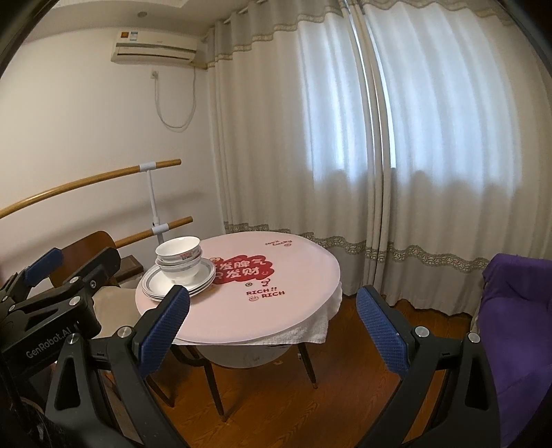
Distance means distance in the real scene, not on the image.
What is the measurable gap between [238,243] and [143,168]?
975mm

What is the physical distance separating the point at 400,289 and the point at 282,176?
1.083m

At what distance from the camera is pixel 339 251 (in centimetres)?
133.1

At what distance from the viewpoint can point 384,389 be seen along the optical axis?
2.128ft

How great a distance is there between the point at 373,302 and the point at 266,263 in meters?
0.517

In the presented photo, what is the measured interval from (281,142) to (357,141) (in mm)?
517

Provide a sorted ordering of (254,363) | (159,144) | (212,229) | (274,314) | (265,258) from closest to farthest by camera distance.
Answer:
(274,314) → (254,363) → (265,258) → (159,144) → (212,229)

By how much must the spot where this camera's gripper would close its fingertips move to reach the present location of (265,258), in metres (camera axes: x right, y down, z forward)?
(-0.021, 0.060, 0.500)

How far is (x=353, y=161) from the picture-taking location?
1068 mm

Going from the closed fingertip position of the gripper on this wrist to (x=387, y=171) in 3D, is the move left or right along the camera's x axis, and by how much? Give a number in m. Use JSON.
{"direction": "right", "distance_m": 0.576}

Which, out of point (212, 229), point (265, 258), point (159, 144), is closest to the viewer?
point (265, 258)

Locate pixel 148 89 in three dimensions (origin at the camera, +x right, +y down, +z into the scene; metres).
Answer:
(-1.047, -1.166, 1.293)

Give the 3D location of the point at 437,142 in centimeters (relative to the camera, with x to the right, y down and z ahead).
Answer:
(79.8, -40.4, 73.4)

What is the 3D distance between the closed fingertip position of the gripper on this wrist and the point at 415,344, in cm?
8.9

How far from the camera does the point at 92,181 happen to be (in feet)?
3.086

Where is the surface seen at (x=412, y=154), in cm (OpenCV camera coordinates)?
(69.7, -35.9, 85.2)

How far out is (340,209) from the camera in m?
1.246

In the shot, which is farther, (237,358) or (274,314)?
(237,358)

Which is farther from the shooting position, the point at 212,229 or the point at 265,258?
the point at 212,229

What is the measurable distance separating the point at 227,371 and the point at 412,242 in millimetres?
1207

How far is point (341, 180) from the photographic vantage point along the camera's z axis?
1177mm

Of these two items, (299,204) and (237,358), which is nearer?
(237,358)

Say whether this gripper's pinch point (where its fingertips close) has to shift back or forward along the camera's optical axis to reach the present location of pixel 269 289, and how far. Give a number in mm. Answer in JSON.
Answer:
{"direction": "forward", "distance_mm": 344}

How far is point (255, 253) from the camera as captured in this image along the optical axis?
680mm

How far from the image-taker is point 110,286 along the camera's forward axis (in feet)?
2.809

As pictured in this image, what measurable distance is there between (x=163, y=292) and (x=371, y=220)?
1.027 meters

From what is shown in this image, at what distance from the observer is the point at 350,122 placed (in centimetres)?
100.0
